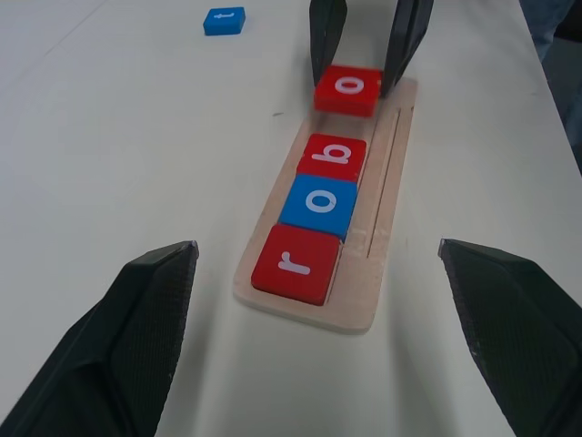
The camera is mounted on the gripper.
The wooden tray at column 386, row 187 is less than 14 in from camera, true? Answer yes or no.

yes

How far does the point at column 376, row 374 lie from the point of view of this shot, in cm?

11.6 cm

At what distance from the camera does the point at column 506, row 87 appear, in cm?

20.2 cm

